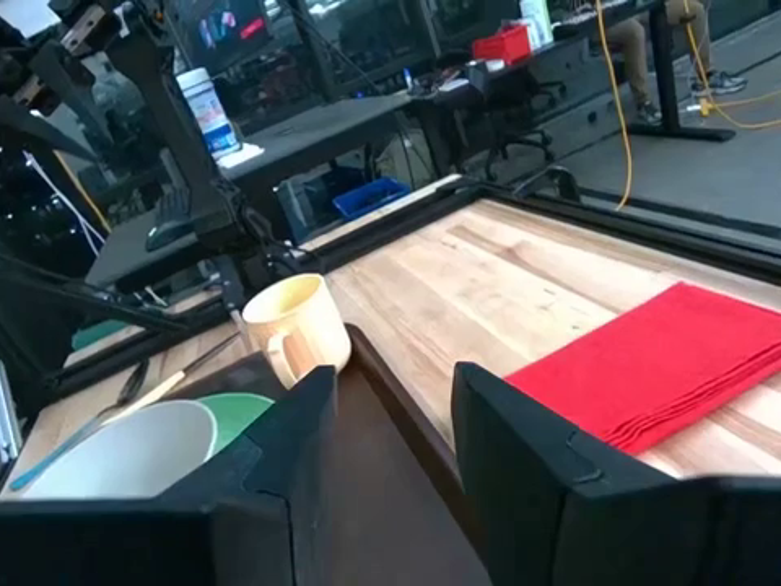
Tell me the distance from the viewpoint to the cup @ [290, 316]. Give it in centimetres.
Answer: It's roughly 47.5 centimetres from the lens.
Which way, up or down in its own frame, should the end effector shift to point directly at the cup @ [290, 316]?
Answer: The gripper should go down.
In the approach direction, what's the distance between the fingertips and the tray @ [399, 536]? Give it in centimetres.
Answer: Approximately 16.2 centimetres.
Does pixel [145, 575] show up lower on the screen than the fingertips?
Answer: Yes.
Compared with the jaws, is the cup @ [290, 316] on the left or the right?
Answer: Easy: left.
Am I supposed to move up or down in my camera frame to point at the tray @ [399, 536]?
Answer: Needs to go down.
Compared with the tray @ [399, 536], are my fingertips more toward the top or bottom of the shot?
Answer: The fingertips are closer to the top edge than the tray @ [399, 536].
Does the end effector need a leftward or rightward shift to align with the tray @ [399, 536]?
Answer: right
